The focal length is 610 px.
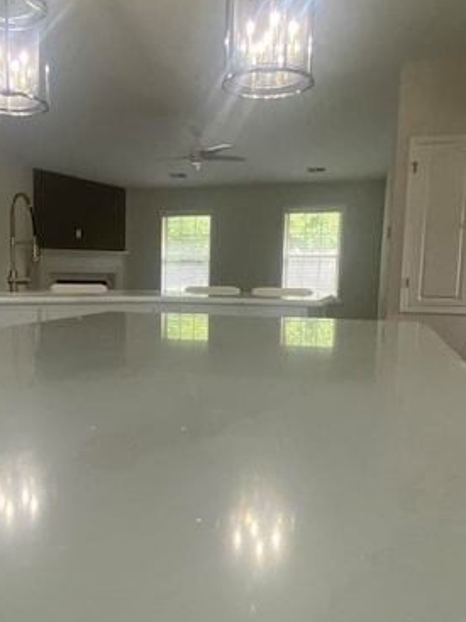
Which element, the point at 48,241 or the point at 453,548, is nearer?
the point at 453,548

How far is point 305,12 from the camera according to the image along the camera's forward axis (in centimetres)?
243

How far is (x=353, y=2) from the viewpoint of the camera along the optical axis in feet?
13.4

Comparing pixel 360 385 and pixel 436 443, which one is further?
pixel 360 385

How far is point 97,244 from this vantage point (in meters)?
8.39

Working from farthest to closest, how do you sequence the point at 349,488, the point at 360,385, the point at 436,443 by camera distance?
the point at 360,385 → the point at 436,443 → the point at 349,488

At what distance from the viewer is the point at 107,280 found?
8517mm

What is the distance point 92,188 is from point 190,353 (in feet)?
26.0

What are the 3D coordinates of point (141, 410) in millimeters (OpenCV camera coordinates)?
(-88, 95, 559)

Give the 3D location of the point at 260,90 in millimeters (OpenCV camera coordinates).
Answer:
(97, -923, 2680)

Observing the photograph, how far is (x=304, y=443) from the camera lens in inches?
18.4

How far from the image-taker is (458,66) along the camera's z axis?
4.79 metres

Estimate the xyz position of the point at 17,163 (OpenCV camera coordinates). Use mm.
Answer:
(-2450, -1636, 6743)

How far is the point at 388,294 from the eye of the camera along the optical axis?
5107 mm

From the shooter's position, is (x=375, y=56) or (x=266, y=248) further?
(x=266, y=248)

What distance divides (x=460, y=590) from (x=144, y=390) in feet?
1.43

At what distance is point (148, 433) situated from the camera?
49 centimetres

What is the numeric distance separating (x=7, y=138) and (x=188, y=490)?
21.4 ft

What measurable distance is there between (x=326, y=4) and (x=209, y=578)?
4409mm

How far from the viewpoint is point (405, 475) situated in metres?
0.41

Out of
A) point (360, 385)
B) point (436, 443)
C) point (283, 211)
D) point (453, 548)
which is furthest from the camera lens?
point (283, 211)

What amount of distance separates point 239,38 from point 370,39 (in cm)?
237

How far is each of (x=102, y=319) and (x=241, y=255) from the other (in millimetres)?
7781
